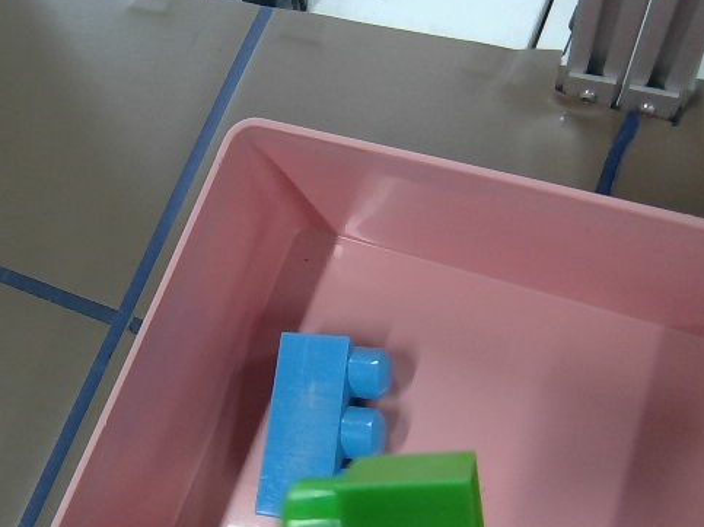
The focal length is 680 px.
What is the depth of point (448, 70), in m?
0.413
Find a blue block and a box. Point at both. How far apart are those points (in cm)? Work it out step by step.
Blue block: pixel (318, 430), depth ~ 34.2 cm
Box: pixel (569, 332), depth ~ 35.2 cm
Gap across the image ~ 14.0 cm
Depth gap = 35.2 - 34.2 = 1.0 cm
Total distance = sqrt(gap across the image**2 + depth gap**2) = sqrt(14.0**2 + 1.0**2) = 14.0 cm
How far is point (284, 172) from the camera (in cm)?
34.7
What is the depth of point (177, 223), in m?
0.437
